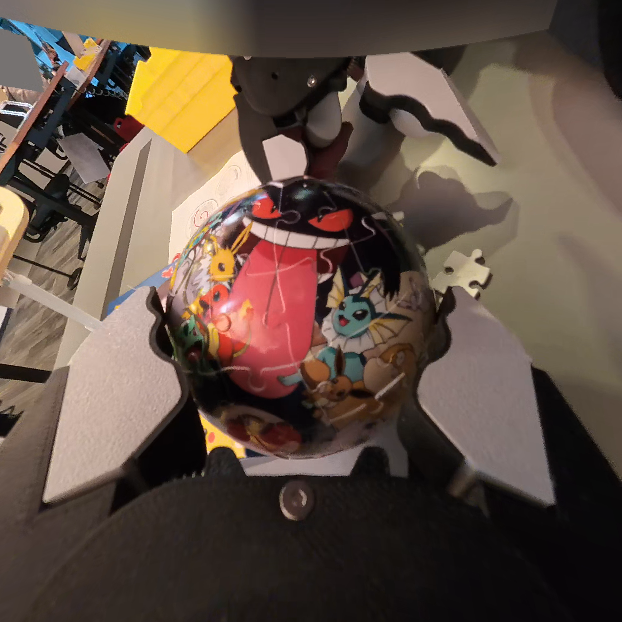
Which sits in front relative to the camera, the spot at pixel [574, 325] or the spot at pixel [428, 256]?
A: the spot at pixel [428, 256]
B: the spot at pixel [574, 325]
B
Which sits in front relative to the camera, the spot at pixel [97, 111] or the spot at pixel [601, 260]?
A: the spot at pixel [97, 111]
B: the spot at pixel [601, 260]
B
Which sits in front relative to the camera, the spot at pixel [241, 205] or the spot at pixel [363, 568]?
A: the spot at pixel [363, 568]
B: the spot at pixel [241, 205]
A
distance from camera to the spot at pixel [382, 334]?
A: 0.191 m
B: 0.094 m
B
